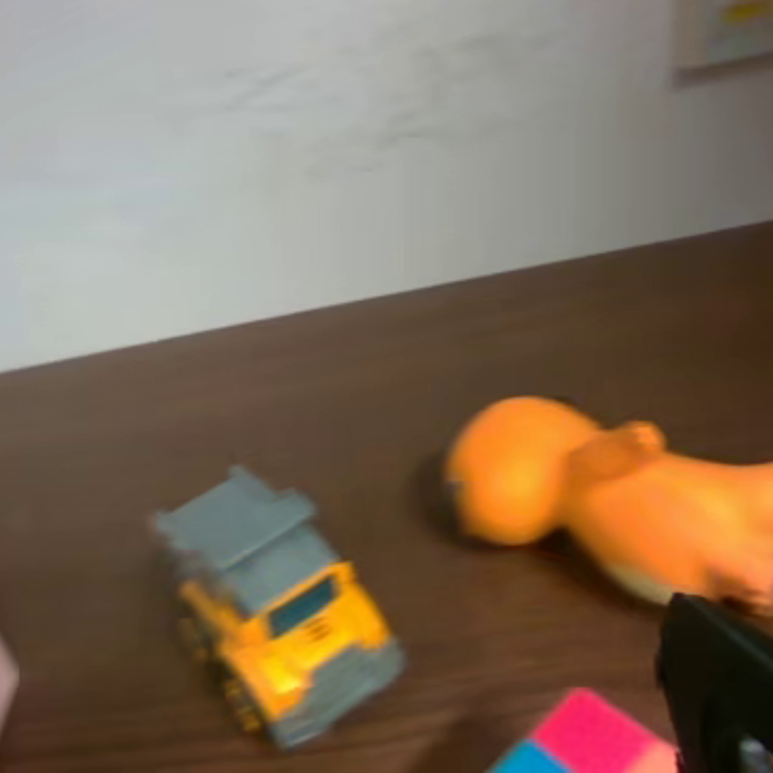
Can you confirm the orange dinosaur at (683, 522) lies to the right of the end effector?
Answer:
yes
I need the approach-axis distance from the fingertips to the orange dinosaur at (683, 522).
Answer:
approx. 0.139 m
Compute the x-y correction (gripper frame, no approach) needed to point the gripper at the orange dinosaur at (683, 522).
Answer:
0.144 m to the right, 0.081 m down
